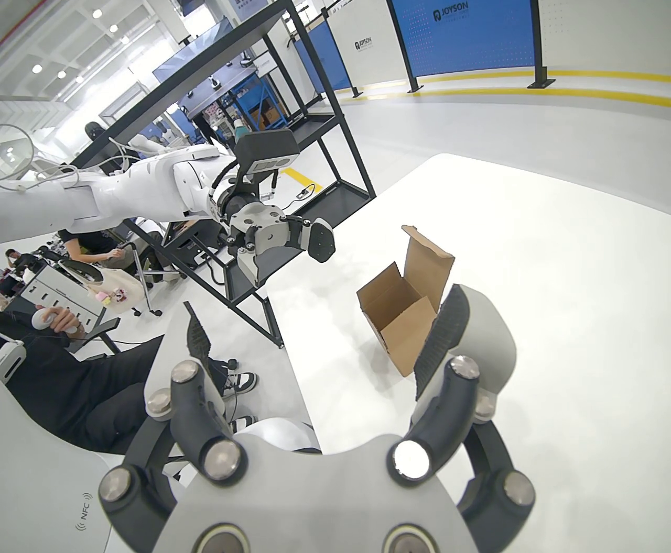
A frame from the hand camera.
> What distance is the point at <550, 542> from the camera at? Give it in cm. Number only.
20.2
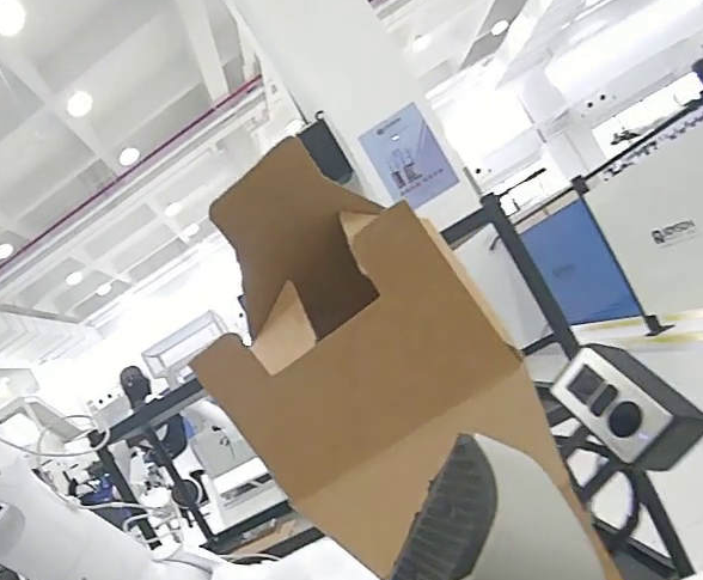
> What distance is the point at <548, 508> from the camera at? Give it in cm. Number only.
9.1
